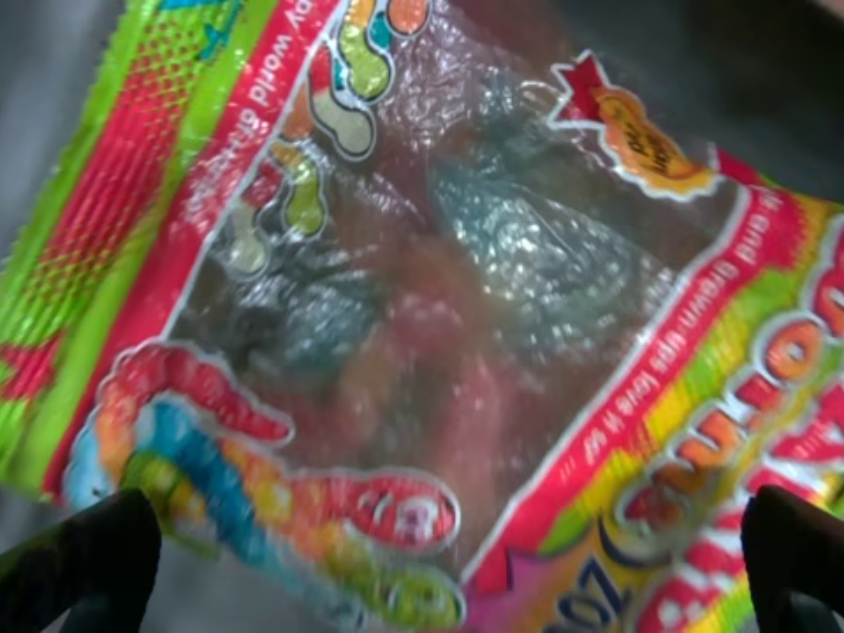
[request] by how far is the packet above or below the gripper axis in the wrist cam image
I need it in metres.
[reply] 0.031 m up
[request] Project the fingertip-to-packet vector onto the approach axis: how long is it in metres?
[reply] 0.015 m
[request] Which direction and how far sideways to align the fingertips with the packet in metres?
[reply] 0.006 m left
